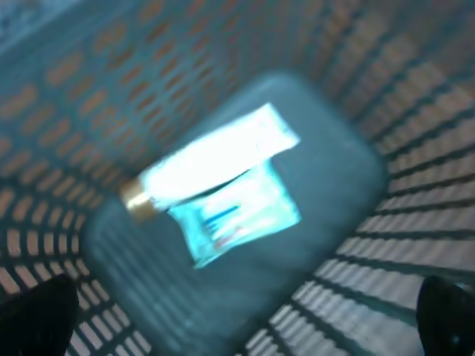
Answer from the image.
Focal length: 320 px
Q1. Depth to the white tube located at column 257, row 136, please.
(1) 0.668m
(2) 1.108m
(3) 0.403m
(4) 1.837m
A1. (3) 0.403m

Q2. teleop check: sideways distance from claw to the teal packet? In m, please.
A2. 0.007m to the right

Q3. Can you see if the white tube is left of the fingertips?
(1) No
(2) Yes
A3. (1) No

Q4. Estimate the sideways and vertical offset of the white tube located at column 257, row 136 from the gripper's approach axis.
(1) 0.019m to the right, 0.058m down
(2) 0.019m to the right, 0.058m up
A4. (1) 0.019m to the right, 0.058m down

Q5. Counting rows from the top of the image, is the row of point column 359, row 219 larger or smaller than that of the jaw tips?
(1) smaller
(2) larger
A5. (1) smaller

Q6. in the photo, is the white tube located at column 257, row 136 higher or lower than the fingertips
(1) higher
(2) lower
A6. (1) higher

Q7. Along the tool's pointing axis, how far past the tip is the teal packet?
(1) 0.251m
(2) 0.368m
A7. (1) 0.251m

